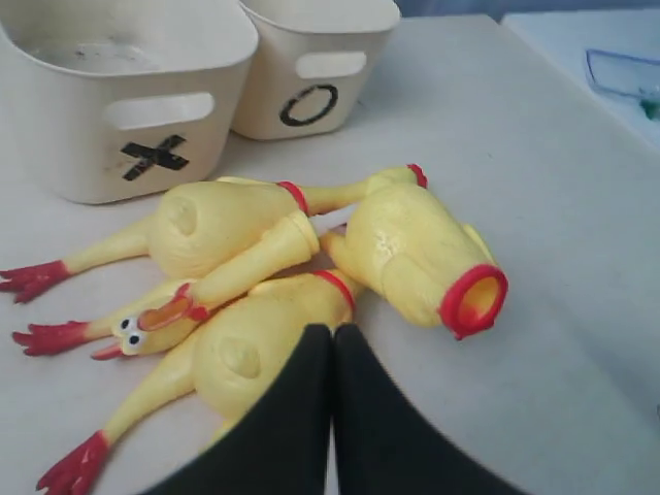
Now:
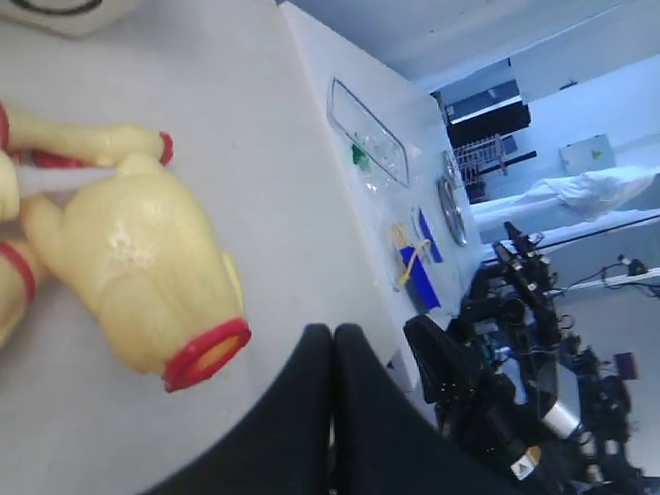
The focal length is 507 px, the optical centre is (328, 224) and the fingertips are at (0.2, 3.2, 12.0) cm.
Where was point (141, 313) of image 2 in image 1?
[408, 281]
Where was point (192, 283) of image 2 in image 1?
[435, 247]
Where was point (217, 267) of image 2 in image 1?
[454, 231]
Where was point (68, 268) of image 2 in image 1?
[359, 271]
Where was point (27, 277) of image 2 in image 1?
[343, 289]
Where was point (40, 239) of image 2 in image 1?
[340, 260]
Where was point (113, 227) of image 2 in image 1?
[372, 229]
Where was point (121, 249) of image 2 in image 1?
[381, 242]
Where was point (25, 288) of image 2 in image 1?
[343, 296]
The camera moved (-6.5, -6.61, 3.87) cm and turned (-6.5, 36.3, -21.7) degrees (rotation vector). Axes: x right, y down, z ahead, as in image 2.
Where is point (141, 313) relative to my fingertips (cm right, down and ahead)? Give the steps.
In image 1: (408, 281)
Lens distortion: small
With the camera's turn undone = (408, 281) rotated by (6.5, -36.3, 21.7) degrees = (55, 187)
Shift in y = 187 − 313 = -126 px
Pixels from centre = 187 − 224 = -37 px
Depth = (focal length × move down − pixels from centre × move ahead) ÷ shift = (507 × (-6.61) − (-37) × 3.87) ÷ (-126) = (-3351.27 − (-143.19)) ÷ (-126) = -3208.08 ÷ (-126) = 25.5 cm
Right of the camera = (x − centre x) × depth ÷ focal length = (141 − 328) × 25.5 ÷ 507 = -9.4 cm
Down from the camera = (y − centre y) × depth ÷ focal length = (313 − 224) × 25.5 ÷ 507 = 4.5 cm
From the fingertips = (right, down, depth) − fingertips = (-9.4, 4.5, 25.5) − (0.2, 3.2, 12.0) = (-9.6, 1.3, 13.5) cm
Between the fingers? no
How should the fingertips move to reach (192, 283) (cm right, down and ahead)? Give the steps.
In image 1: (435, 247)
Lens distortion: small
With the camera's turn undone = (435, 247) rotated by (6.5, -36.3, 21.7) degrees = (100, 164)
Shift in y = 164 − 283 = -119 px
Pixels from centre = 164 − 224 = -60 px
Depth = (focal length × move down − pixels from centre × move ahead) ÷ shift = (507 × (-6.61) − (-60) × 3.87) ÷ (-119) = (-3351.27 − (-232.2)) ÷ (-119) = -3119.07 ÷ (-119) = 26.2 cm
Right of the camera = (x − centre x) × depth ÷ focal length = (192 − 328) × 26.2 ÷ 507 = -7.0 cm
Down from the camera = (y − centre y) × depth ÷ focal length = (283 − 224) × 26.2 ÷ 507 = 3.0 cm
From the fingertips = (right, down, depth) − fingertips = (-7.0, 3.0, 26.2) − (0.2, 3.2, 12.0) = (-7.2, -0.2, 14.2) cm
Between the fingers? no
